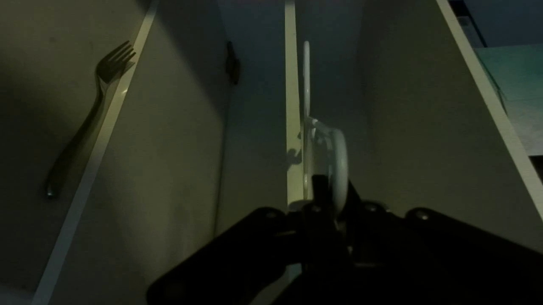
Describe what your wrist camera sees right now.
The view is dim and looks down into long compartments separated by pale-edged dividers. A fork lies in the compartment on the left, and a small dark object is further back in the next one. My dark gripper is at the bottom, with a white, curved object upright at its tip.
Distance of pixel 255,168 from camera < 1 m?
yes
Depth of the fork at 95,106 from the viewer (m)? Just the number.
0.294
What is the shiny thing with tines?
A fork
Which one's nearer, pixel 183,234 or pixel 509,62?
pixel 509,62
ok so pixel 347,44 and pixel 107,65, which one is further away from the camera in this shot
pixel 347,44
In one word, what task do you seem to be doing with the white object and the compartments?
Sorting
